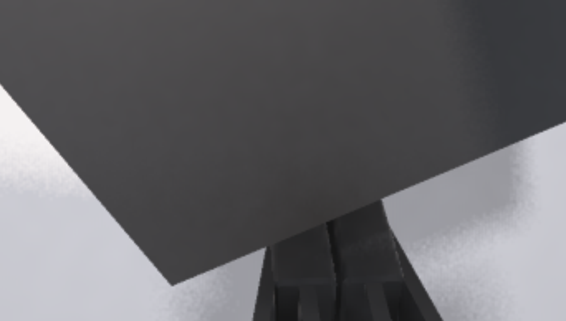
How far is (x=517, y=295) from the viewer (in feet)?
0.521

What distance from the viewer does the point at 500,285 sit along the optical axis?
0.514 ft

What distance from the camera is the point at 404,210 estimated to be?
142 mm

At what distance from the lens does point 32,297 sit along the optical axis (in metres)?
0.150

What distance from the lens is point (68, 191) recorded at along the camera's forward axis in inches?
5.27

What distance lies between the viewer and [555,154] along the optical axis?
0.136 m
